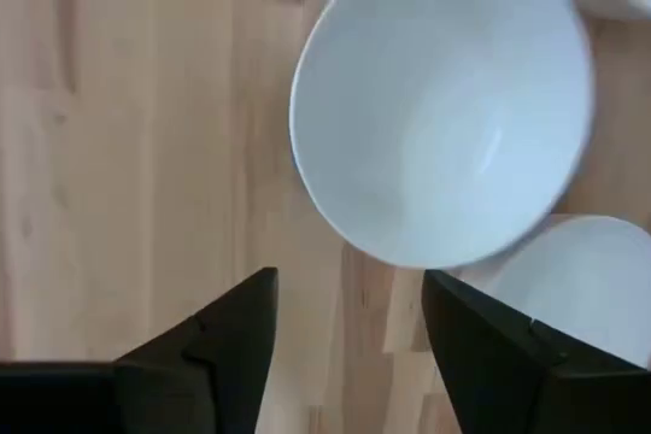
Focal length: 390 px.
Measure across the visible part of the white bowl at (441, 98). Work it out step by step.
Actual size ≈ 16.7 cm
Edge pixels: (291, 133), (586, 133)
Size in the image = 586 − 291 = 295 px
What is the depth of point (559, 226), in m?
0.264
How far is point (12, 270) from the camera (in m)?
0.250
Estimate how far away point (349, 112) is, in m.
0.239
